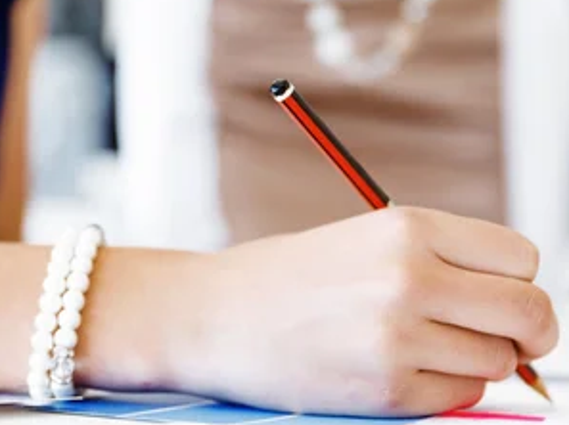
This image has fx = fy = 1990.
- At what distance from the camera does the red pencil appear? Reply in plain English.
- The depth of the red pencil is 0.752 m.
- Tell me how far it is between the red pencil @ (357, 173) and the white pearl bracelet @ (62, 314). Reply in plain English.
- From the red pencil @ (357, 173) to the white pearl bracelet @ (62, 314) it is 0.124 m.
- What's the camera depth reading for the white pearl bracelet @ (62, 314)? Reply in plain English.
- In camera coordinates, the white pearl bracelet @ (62, 314) has a depth of 0.754 m.
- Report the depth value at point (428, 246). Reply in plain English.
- In this image, the depth of point (428, 246) is roughly 0.723 m.
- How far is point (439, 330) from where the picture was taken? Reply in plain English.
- The camera depth at point (439, 330) is 0.720 m.
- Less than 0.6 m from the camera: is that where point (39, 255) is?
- no
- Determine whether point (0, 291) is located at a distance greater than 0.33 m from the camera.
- yes
